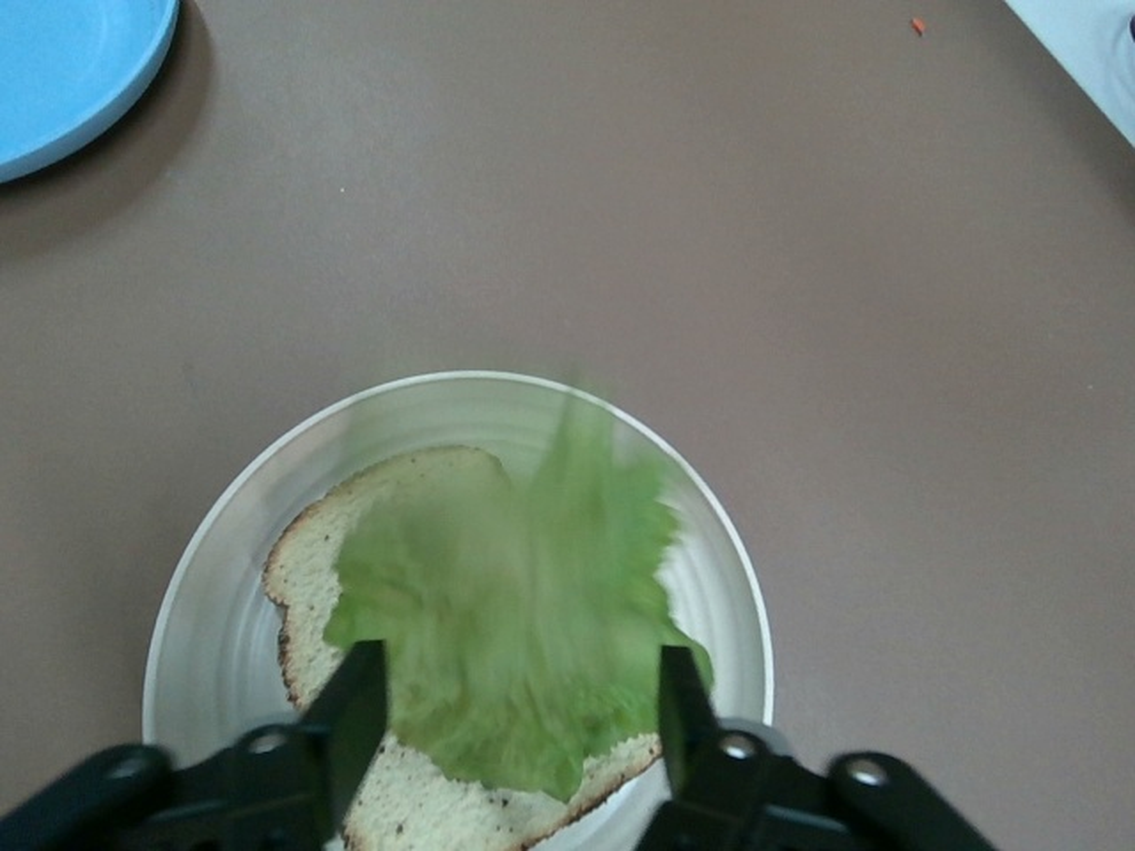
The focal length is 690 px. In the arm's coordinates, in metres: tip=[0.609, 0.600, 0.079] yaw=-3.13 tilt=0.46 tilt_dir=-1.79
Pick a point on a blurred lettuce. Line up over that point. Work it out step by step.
Blurred lettuce: pixel (515, 603)
Spot straight below the gripper: (522, 677)
Error right in the image ~ -0.002 m
Error up in the image ~ 0.019 m
Image right, in the arm's axes = (cos(yaw), sin(yaw)) = (cos(-3.13), sin(-3.13)) = (-1.000, -0.012)
Image up, in the arm's axes = (-sin(yaw), cos(yaw)) = (0.012, -1.000)
Move = error right * image right + error up * image up = -0.002 * (-1.000, -0.012) + 0.019 * (0.012, -1.000) = (0.002, -0.019) m
Target = tip + move = (0.609, 0.600) + (0.002, -0.019) = (0.611, 0.581) m
Length of the move = sqrt(0.002**2 + (-0.019)**2) = 0.019 m
Lined up before moving (within 0.02 m)? 0.019 < 0.02, so yes
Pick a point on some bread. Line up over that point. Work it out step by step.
Bread: pixel (305, 564)
Spot straight below the gripper: (522, 677)
Error right in the image ~ -0.071 m
Error up in the image ~ 0.036 m
Image right, in the arm's axes = (cos(yaw), sin(yaw)) = (cos(-3.13), sin(-3.13)) = (-1.000, -0.012)
Image up, in the arm's axes = (-sin(yaw), cos(yaw)) = (0.012, -1.000)
Move = error right * image right + error up * image up = -0.071 * (-1.000, -0.012) + 0.036 * (0.012, -1.000) = (0.071, -0.035) m
Target = tip + move = (0.609, 0.600) + (0.071, -0.035) = (0.680, 0.565) m
Length of the move = sqrt(0.071**2 + (-0.035)**2) = 0.079 m
Lined up before moving (within 0.02 m)? 0.079 >= 0.02, so no
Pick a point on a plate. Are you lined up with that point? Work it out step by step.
Plate: pixel (194, 603)
Spot straight below the gripper: (522, 677)
Error right in the image ~ -0.104 m
Error up in the image ~ 0.023 m
Image right, in the arm's axes = (cos(yaw), sin(yaw)) = (cos(-3.13), sin(-3.13)) = (-1.000, -0.012)
Image up, in the arm's axes = (-sin(yaw), cos(yaw)) = (0.012, -1.000)
Move = error right * image right + error up * image up = -0.104 * (-1.000, -0.012) + 0.023 * (0.012, -1.000) = (0.104, -0.022) m
Target = tip + move = (0.609, 0.600) + (0.104, -0.022) = (0.713, 0.578) m
Length of the move = sqrt(0.104**2 + (-0.022)**2) = 0.106 m
Lined up (within 0.02 m)? 0.106 >= 0.02, so no
